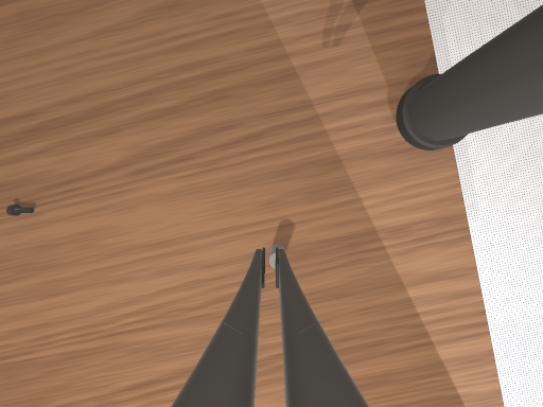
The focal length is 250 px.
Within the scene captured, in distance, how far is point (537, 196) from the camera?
0.982 metres

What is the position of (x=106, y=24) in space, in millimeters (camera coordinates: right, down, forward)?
(-216, -234, 327)

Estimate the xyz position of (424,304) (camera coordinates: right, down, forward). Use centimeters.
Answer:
(20.6, 13.6, 33.6)

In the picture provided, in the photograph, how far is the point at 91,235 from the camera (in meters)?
0.342

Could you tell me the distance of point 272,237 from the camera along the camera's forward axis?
336 mm

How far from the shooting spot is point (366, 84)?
0.323 metres

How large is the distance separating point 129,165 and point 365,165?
31.4cm

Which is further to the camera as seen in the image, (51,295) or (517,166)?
(517,166)

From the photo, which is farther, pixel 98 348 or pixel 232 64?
pixel 98 348

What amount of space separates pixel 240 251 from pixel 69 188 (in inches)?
9.75

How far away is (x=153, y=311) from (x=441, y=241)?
40.2 cm

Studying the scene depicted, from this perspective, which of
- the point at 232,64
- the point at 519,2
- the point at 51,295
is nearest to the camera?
the point at 232,64

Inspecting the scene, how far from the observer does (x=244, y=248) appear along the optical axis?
338 millimetres

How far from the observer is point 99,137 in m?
0.335

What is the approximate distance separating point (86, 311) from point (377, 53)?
52.2 cm

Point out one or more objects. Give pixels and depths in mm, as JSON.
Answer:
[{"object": "cylinder", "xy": [273, 254], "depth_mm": 291}, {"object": "bolt", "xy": [18, 210], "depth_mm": 331}]

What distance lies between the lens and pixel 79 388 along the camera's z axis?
1.158 ft

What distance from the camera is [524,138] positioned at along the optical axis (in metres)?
0.972
